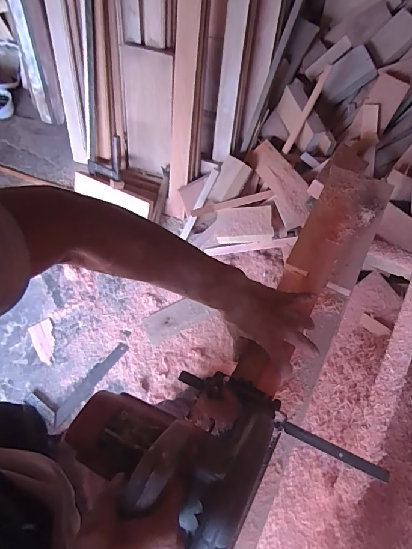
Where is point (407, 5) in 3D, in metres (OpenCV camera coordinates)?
(0.774, -1.026, 1.371)

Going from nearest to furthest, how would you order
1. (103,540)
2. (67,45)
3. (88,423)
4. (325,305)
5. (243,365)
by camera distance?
(103,540) → (88,423) → (243,365) → (325,305) → (67,45)

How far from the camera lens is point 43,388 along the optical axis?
132.4cm

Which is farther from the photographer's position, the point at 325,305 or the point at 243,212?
the point at 243,212

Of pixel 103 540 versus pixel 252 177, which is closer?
pixel 103 540

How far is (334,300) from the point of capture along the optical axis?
2.258 ft

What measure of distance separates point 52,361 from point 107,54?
1170mm

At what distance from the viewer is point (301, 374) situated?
2.075 feet

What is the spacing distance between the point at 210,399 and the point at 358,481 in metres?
0.485

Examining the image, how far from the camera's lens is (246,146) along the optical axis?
4.956 ft

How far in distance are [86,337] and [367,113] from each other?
1.332 meters

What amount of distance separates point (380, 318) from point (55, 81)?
1.613 meters

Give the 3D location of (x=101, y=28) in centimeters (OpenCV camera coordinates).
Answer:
(-37.2, -89.9, 144.7)

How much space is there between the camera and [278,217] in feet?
4.552

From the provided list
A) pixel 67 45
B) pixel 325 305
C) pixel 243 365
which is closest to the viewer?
pixel 243 365

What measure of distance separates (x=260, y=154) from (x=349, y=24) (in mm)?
652

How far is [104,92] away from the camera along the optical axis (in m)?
1.580

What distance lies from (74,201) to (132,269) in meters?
0.088

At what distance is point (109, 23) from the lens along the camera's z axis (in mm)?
1404

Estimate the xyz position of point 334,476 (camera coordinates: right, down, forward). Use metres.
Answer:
(0.357, 0.561, 0.954)

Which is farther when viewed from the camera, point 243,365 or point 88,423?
point 243,365

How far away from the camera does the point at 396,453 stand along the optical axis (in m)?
0.854

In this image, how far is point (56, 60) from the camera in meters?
1.593
